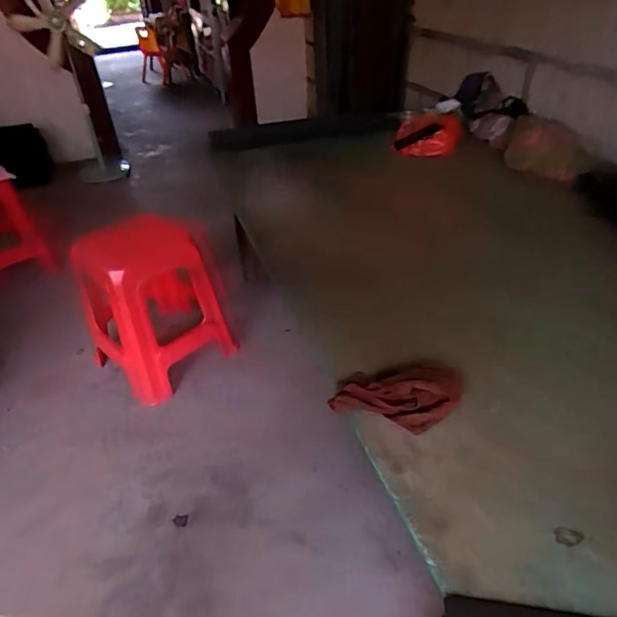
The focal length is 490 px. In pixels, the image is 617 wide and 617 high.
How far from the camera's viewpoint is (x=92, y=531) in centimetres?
118.7

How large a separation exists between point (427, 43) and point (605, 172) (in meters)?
1.454

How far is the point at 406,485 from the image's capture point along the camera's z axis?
2.049 ft

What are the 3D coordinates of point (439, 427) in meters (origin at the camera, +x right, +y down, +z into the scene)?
(0.184, 0.167, 0.688)

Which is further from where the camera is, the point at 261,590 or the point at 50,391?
the point at 50,391

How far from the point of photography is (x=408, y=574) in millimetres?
1068

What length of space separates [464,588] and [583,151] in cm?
134.2

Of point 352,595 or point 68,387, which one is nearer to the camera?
point 352,595

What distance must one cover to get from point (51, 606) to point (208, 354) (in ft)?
2.480

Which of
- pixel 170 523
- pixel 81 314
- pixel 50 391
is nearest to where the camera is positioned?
pixel 170 523

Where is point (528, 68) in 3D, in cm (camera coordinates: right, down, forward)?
(80.4, -87.7, 179.2)

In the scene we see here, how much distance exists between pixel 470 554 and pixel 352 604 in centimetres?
60.5

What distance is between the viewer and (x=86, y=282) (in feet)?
4.720

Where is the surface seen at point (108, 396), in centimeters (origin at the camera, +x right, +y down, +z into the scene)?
(-63.3, 27.9, 155.8)

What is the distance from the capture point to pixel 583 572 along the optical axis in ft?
1.742

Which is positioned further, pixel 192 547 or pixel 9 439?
pixel 9 439

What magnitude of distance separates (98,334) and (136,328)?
0.245m

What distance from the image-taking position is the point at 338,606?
1032mm

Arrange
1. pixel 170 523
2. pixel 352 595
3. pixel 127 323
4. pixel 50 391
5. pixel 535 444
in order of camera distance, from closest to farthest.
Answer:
pixel 535 444
pixel 352 595
pixel 170 523
pixel 127 323
pixel 50 391

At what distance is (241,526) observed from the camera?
118.7cm

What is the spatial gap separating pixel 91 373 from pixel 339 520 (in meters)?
0.946

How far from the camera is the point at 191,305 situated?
172.0 centimetres

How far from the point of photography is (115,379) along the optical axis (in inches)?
63.39
